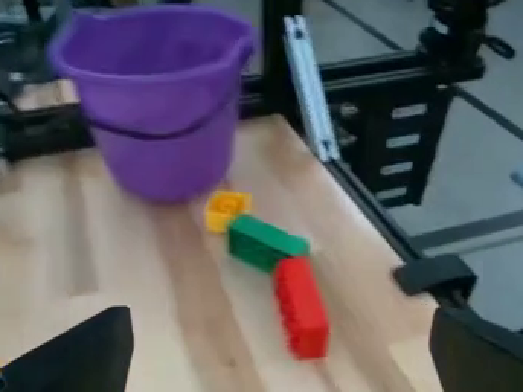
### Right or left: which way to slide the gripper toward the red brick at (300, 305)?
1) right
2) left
1)

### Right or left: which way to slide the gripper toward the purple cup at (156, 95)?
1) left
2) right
1)

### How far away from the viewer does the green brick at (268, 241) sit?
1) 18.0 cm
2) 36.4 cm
2)

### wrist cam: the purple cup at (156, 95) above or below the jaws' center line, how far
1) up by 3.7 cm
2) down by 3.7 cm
1)

